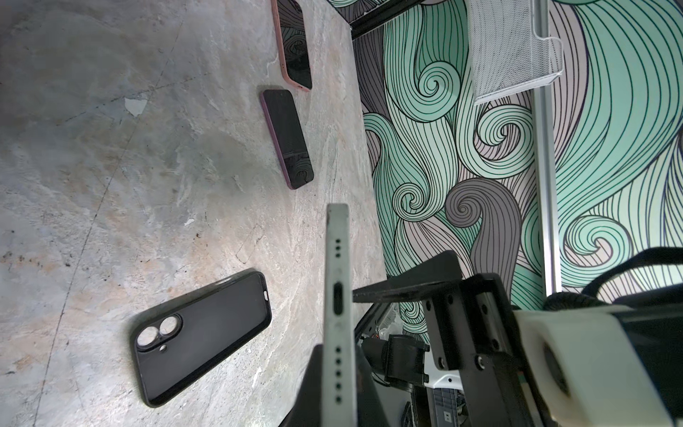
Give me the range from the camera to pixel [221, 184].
29.6 cm

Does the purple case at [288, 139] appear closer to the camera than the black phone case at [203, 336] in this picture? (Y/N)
N

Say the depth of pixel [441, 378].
40.4 cm

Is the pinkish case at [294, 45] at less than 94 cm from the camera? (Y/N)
Y

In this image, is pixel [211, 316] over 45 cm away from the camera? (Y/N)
N

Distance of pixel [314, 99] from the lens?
48.5 cm

